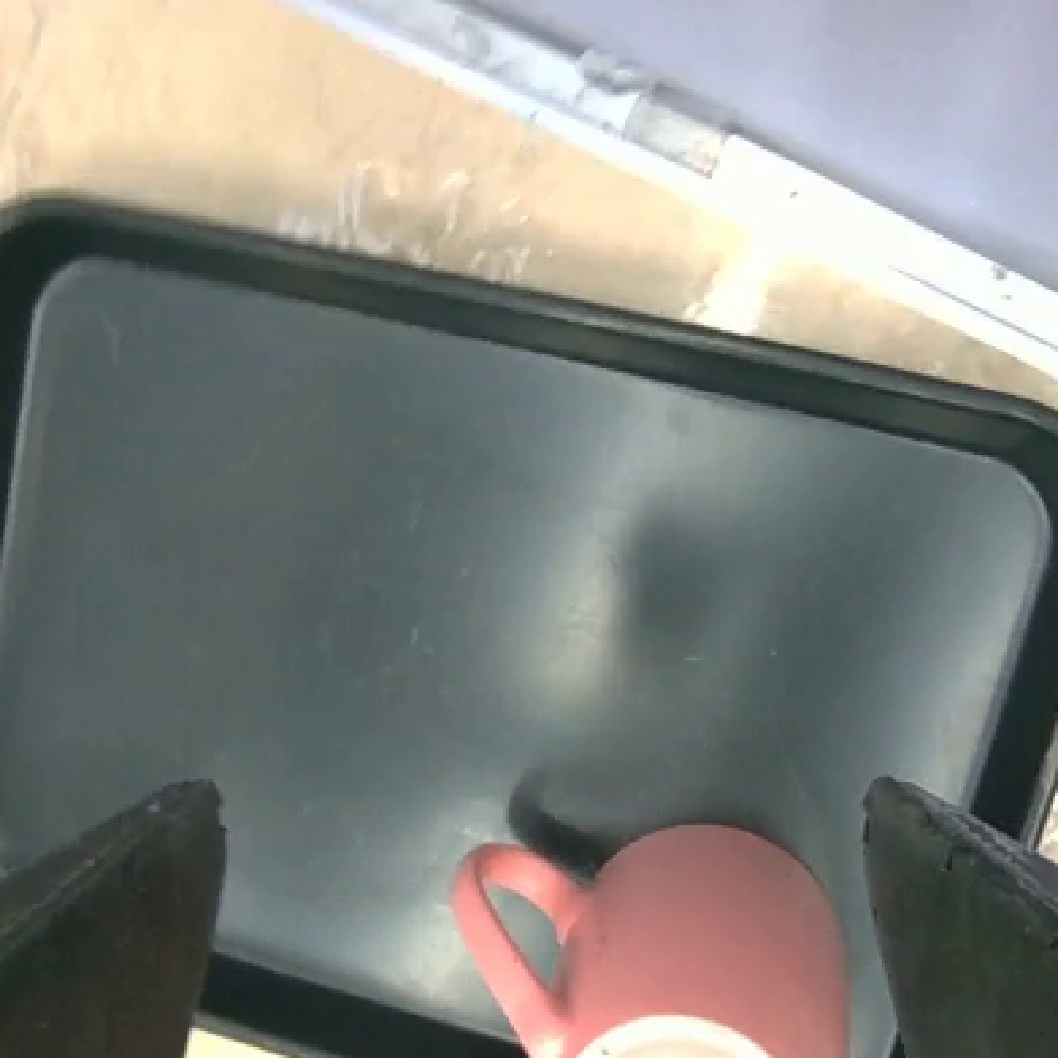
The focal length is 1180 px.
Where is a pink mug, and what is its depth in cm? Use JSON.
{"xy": [691, 1007], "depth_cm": 25.9}
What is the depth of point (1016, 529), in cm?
32.2
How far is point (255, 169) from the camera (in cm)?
34.5
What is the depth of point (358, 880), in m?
0.378
